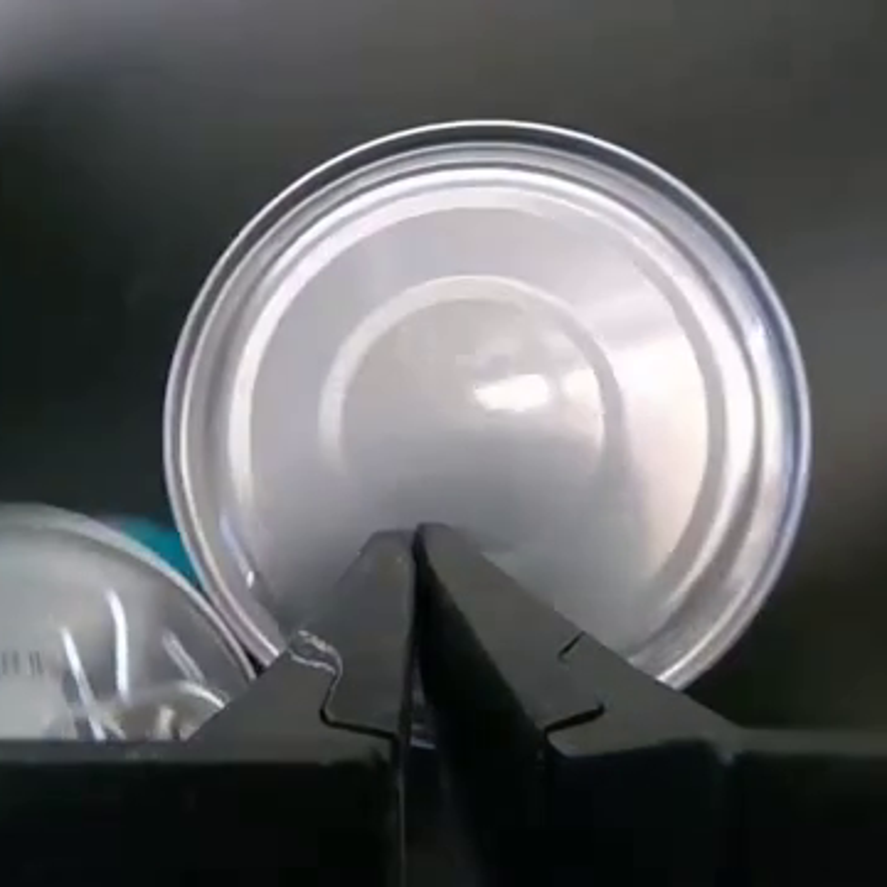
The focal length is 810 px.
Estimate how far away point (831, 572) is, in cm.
12.2
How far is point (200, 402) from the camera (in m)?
0.138
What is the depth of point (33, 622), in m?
0.137
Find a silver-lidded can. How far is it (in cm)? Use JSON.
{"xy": [491, 358], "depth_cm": 12.8}
